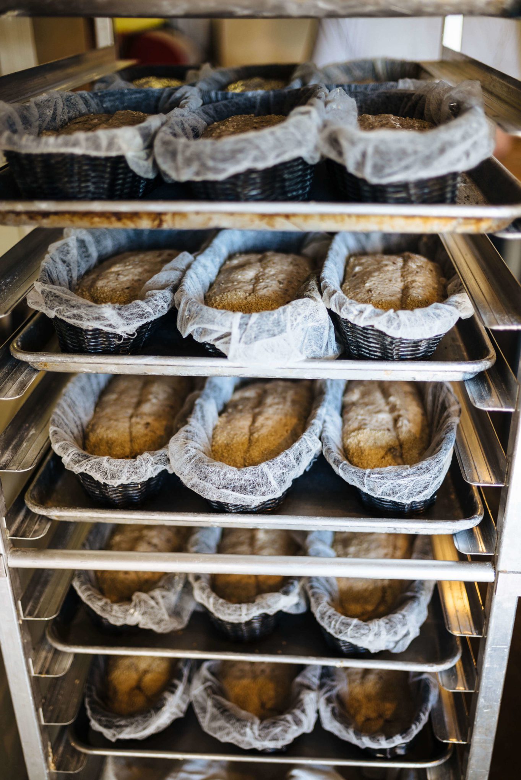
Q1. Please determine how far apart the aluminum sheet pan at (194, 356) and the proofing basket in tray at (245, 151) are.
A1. About 206 millimetres apart.

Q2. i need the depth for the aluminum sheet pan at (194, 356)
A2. 892 millimetres from the camera.

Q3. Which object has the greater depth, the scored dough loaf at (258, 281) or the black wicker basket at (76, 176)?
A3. It would be the scored dough loaf.

